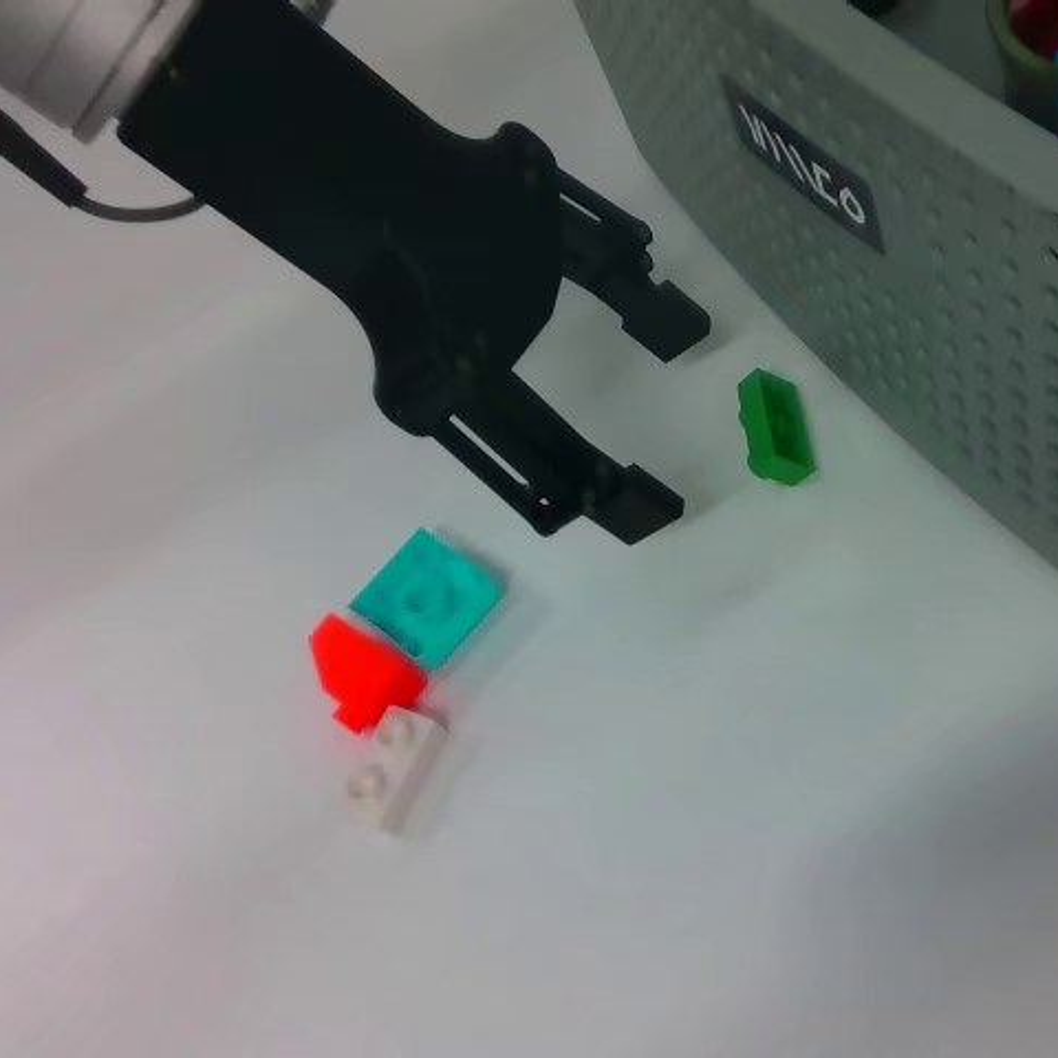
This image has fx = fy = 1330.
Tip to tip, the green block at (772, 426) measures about 0.03 metres.
